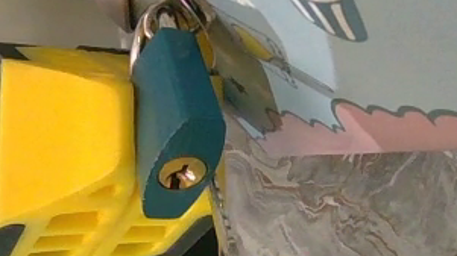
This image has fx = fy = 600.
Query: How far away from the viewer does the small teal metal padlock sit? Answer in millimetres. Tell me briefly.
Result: The range from the camera to the small teal metal padlock is 92mm.
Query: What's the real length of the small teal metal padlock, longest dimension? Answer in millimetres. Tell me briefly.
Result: Judging from the image, the small teal metal padlock is about 39mm long.
